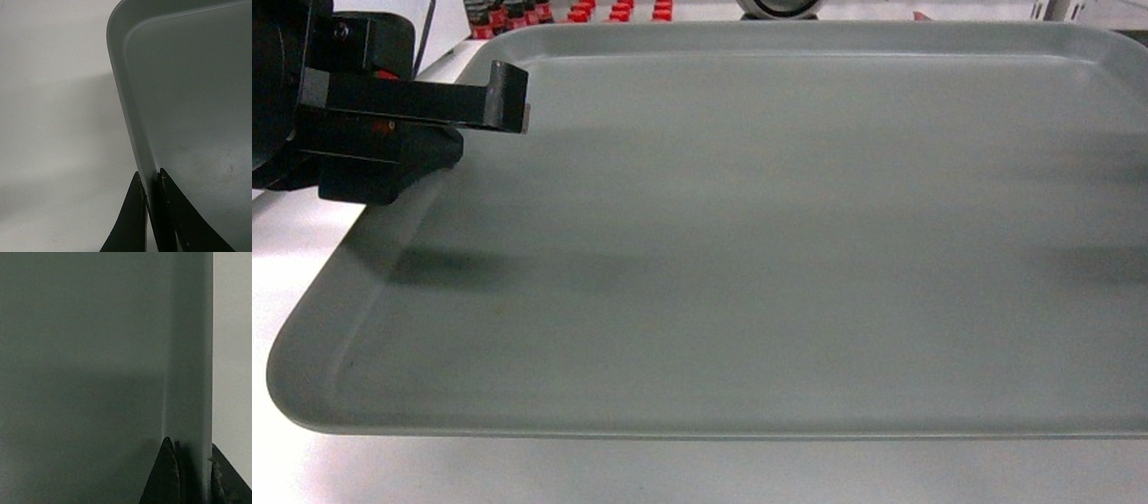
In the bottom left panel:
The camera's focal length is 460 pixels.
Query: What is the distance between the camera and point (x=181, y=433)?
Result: 10.1 cm
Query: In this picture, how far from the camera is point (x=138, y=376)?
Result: 11.4 cm
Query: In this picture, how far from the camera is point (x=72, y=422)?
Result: 11.0 cm
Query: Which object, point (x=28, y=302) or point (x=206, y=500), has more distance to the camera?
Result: point (x=28, y=302)
